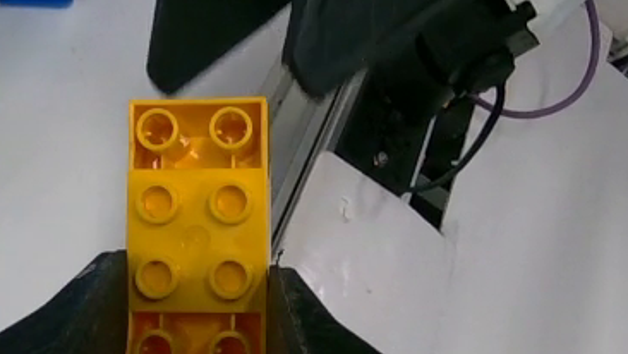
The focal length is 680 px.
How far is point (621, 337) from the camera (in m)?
0.612
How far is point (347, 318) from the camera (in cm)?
49.5
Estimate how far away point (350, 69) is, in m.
0.142
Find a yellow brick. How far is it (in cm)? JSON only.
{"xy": [199, 186], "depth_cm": 14.7}
